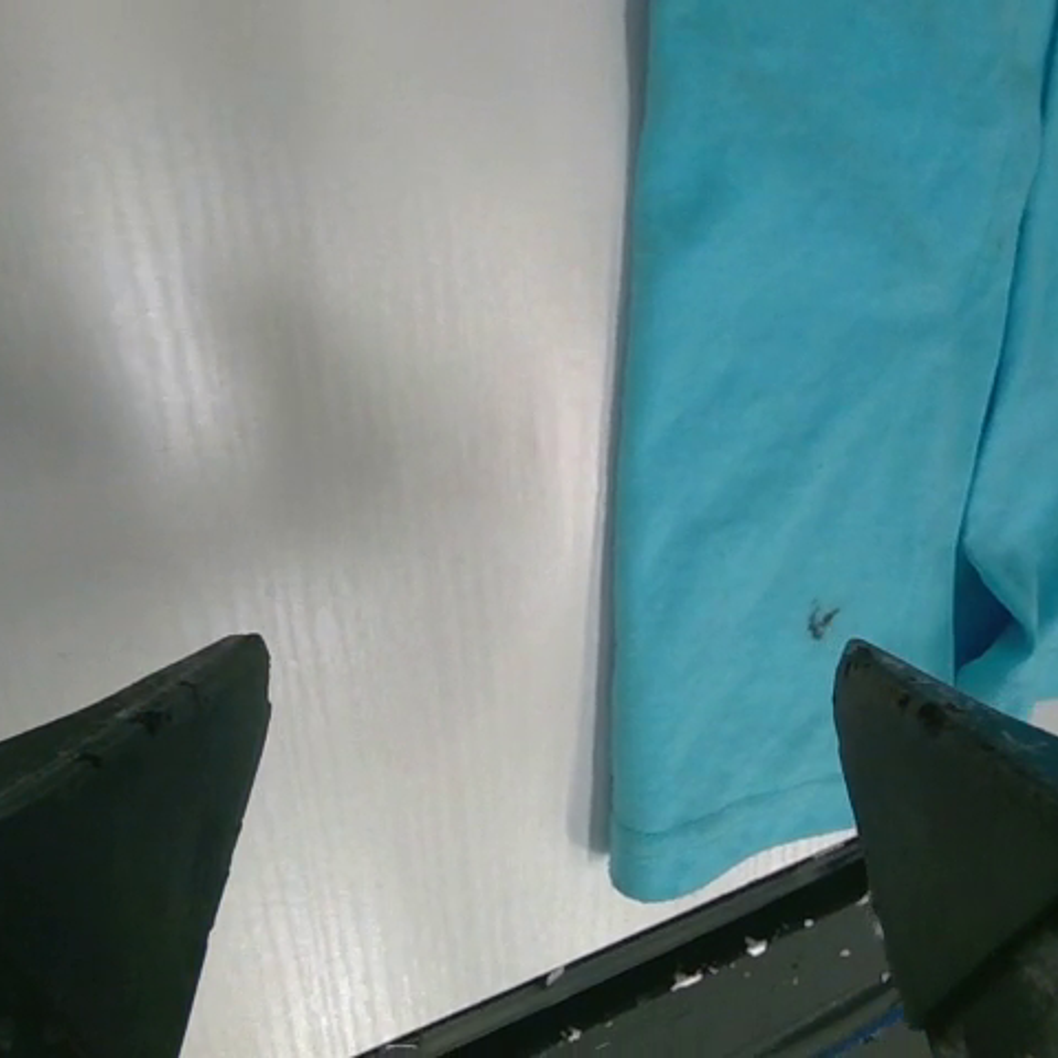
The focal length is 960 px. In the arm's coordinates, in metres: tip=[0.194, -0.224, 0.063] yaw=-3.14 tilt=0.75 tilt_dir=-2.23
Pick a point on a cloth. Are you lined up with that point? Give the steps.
Cloth: at (937, 210)
Spot straight below the gripper: (394, 549)
Gap right in the picture ≈ 0.143 m
Gap up in the picture ≈ 0.067 m
Picture right, in the arm's axes = (cos(yaw), sin(yaw)) = (cos(-3.14), sin(-3.14)) = (-1.000, -0.002)
Picture up, in the arm's axes = (-sin(yaw), cos(yaw)) = (0.002, -1.000)
Move = gap right × picture right + gap up × picture up = 0.143 × (-1.000, -0.002) + 0.067 × (0.002, -1.000) = (-0.143, -0.067) m
Goal = tip + move = (0.194, -0.224) + (-0.143, -0.067) = (0.051, -0.291) m
Length of the move = √((-0.143)² + (-0.067)²) = 0.158 m
Lined up (within 0.02 m)? 0.158 ≥ 0.02, so no
